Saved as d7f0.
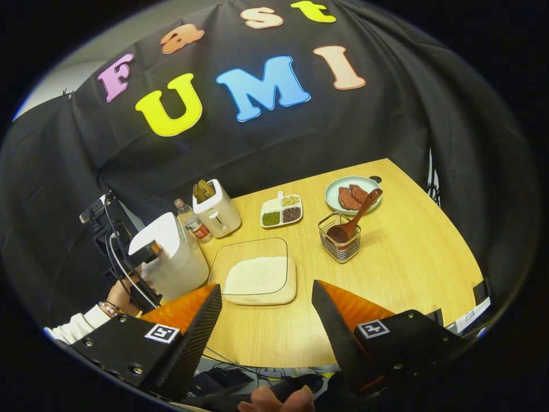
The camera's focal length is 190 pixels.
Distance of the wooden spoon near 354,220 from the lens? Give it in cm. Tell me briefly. Approximately 38.3 centimetres.
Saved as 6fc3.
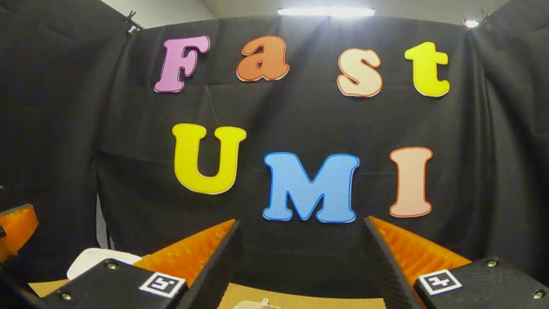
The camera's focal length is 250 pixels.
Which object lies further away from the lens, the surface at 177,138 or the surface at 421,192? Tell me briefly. Probably the surface at 177,138.
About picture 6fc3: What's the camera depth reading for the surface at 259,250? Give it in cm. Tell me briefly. Close to 91.4 centimetres.
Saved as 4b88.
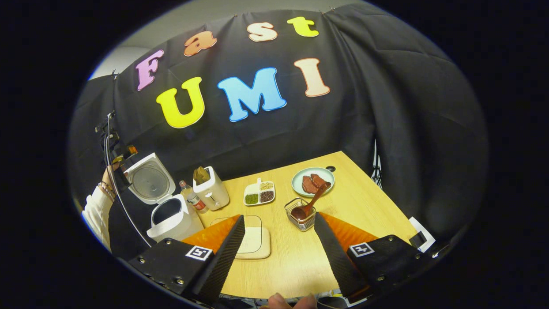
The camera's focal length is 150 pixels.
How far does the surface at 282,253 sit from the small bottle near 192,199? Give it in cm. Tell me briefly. Just about 48.8 centimetres.
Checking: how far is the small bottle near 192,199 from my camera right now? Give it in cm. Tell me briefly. About 56.7 centimetres from the camera.
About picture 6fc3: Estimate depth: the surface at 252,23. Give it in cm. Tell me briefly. Roughly 96.4 centimetres.
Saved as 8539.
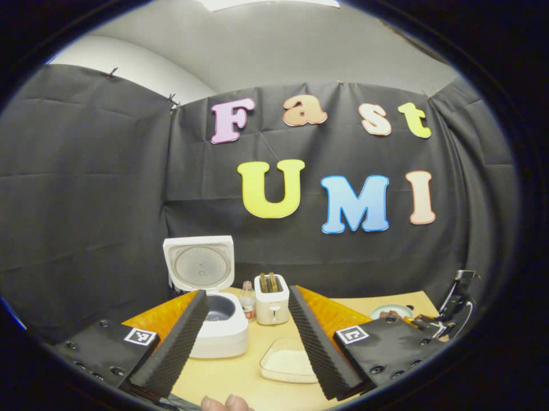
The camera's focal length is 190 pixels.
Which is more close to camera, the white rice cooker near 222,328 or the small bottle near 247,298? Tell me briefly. The white rice cooker is nearer the lens.
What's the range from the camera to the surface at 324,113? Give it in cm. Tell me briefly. 89.2 centimetres or so.
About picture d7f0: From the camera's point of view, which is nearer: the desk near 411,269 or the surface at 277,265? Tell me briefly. The desk near 411,269 is nearer the lens.
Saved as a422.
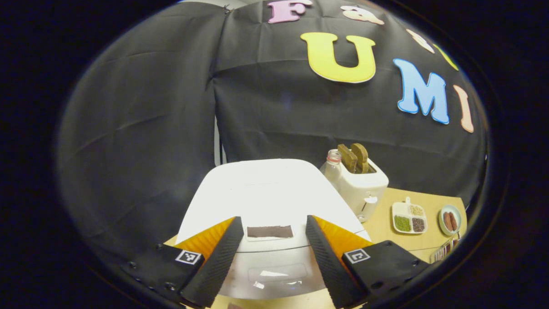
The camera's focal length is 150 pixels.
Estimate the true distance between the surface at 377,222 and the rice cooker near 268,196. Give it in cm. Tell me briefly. Somewhere around 39.1 centimetres.
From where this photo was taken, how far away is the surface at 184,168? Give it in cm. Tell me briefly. 64.7 centimetres from the camera.
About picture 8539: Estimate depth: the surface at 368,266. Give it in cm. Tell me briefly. Estimated at 79.8 centimetres.
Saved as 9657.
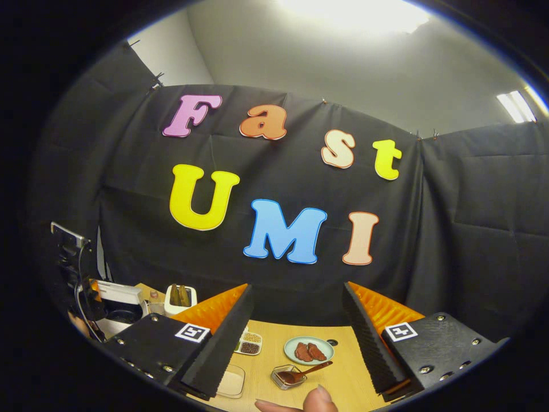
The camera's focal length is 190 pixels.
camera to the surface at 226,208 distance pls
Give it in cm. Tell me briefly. It's 78.4 centimetres away.
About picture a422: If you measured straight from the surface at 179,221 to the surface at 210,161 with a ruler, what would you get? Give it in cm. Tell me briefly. That's roughly 45.2 centimetres.
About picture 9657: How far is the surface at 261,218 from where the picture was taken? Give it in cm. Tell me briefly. Estimated at 79.8 centimetres.
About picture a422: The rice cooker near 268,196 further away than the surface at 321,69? No
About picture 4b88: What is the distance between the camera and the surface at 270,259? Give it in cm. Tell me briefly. Somewhere near 34.6 centimetres.
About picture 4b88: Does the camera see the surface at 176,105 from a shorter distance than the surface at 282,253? No
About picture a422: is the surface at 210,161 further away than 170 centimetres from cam No
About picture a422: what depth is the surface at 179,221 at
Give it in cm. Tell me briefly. 60.8 centimetres, roughly.
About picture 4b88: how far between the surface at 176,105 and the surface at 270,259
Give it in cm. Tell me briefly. They're about 97.7 centimetres apart.
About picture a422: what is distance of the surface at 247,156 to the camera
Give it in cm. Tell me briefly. It's roughly 80.4 centimetres from the lens.
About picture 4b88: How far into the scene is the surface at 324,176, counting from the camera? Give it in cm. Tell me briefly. Approximately 64.2 centimetres.
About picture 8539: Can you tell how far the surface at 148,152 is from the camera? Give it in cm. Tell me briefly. Somewhere near 91.9 centimetres.
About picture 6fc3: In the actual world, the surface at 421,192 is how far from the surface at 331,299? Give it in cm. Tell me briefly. Straight line: 56.2 centimetres.
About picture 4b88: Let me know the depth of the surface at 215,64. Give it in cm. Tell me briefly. The surface at 215,64 sits about 59.3 centimetres away.
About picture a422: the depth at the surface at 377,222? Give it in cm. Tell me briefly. It's 32.4 centimetres away.
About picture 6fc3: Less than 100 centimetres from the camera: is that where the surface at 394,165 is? Yes
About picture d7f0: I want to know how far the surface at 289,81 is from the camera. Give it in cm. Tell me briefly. Its depth is about 59.6 centimetres.
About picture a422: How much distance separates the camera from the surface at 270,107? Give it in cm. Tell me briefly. Approximately 64.8 centimetres.
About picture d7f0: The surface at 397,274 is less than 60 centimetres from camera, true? Yes
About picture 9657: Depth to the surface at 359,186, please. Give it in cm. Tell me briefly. Roughly 83.0 centimetres from the viewpoint.
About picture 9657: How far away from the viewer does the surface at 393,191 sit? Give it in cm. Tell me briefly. Maybe 83.7 centimetres.
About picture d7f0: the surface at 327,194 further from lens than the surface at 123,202 No
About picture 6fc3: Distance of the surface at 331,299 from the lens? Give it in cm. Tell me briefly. Roughly 73.0 centimetres from the viewpoint.
